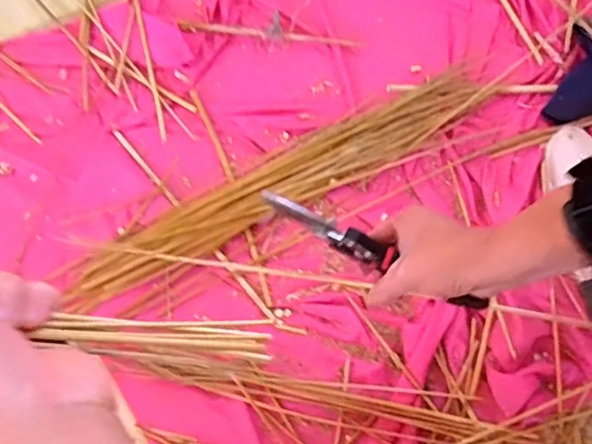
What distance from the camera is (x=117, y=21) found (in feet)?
2.819

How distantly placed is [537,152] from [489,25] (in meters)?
0.208

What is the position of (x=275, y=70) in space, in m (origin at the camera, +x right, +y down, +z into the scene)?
(-0.031, -0.224, 0.841)

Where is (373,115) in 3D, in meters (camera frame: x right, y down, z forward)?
(0.106, -0.146, 0.783)

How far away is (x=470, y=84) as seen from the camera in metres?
0.791

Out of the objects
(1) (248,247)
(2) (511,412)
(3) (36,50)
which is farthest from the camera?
(3) (36,50)

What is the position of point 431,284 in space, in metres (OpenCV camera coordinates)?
(0.104, 0.048, 0.436)

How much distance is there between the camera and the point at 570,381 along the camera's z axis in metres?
0.669

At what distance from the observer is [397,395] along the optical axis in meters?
0.663

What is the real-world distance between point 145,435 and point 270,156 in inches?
15.35

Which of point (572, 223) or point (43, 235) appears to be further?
point (43, 235)

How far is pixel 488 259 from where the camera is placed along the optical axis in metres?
0.412

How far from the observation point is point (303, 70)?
2.741 ft

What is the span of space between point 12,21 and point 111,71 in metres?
0.206

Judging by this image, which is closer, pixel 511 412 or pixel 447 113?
pixel 511 412

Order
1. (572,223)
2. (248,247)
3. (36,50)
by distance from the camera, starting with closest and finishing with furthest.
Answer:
(572,223) < (248,247) < (36,50)

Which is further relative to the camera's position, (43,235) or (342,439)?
(43,235)

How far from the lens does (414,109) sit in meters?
0.778

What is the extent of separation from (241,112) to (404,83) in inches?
9.28

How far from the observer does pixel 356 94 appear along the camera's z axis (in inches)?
32.19

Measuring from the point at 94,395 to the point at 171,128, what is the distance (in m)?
0.629

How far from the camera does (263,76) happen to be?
2.757ft

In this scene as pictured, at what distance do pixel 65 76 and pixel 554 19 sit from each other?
717mm
